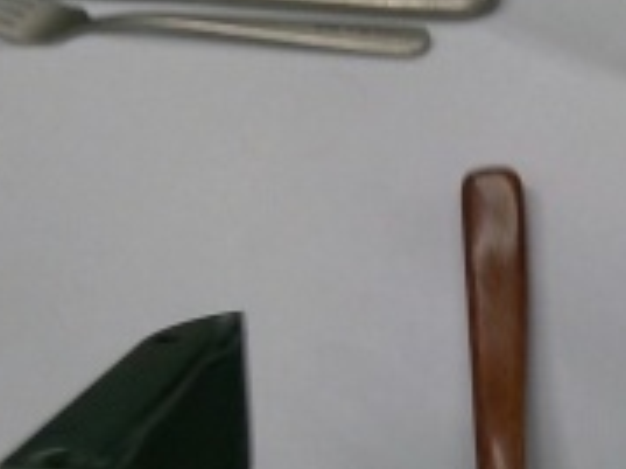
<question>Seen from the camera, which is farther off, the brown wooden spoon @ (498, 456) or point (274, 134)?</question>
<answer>point (274, 134)</answer>
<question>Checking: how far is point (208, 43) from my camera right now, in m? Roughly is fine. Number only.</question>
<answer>0.27</answer>
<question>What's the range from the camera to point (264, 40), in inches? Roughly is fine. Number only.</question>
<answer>10</answer>
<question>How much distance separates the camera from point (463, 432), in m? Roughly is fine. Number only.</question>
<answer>0.15</answer>
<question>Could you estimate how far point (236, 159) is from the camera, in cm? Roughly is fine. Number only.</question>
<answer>23</answer>
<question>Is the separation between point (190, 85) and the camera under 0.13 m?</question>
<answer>Nope.</answer>
